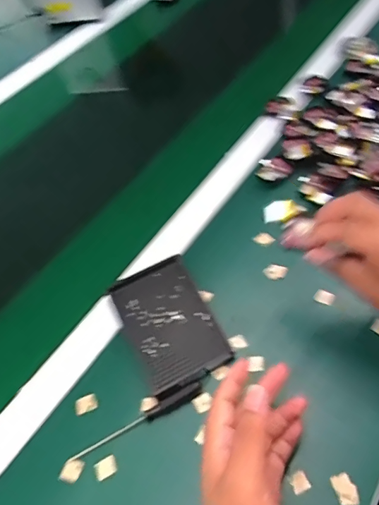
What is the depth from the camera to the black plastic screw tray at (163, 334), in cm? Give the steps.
Edges: (144, 269), (196, 379)
Physical size across the line of sight ≈ 13.0 cm
Apparent size = sqrt((196 - 144)^2 + (379 - 269)^2) = 122 px
Focal length ≈ 450 px
Depth = focal length * physical size / apparent size = 450 * 13.0 / 122 = 48.0 cm
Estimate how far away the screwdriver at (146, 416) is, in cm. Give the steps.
Edges: (66, 462), (201, 385)
Physical size across the line of sight ≈ 14.8 cm
Apparent size = sqrt((201 - 66)^2 + (462 - 385)^2) = 155 px
Depth = focal length * physical size / apparent size = 450 * 14.8 / 155 = 43.0 cm
